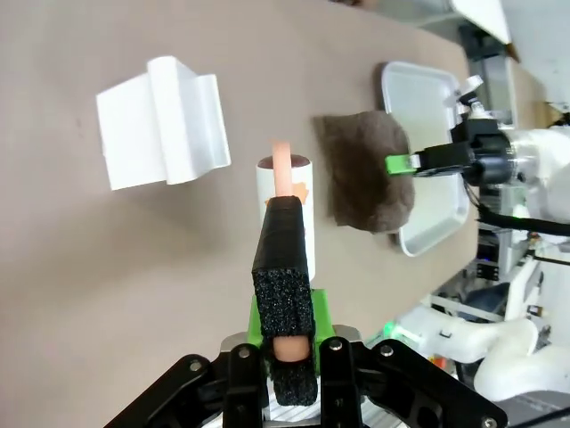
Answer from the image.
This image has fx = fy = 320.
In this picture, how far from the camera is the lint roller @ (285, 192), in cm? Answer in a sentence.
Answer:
From the lens, the lint roller @ (285, 192) is about 17.5 cm away.
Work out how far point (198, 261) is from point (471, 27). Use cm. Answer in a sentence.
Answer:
Point (198, 261) and point (471, 27) sit about 352.4 cm from each other.
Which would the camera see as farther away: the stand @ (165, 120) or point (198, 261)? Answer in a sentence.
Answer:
Comparing the stand @ (165, 120) with point (198, 261), the object at greater depth is point (198, 261).
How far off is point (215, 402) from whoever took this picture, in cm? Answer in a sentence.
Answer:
The camera sees point (215, 402) at a depth of 9.9 cm.
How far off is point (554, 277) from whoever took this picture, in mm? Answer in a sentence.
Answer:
The distance from the camera to point (554, 277) is 2519 mm.
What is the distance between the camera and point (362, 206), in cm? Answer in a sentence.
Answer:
The camera is separated from point (362, 206) by 42.9 cm.
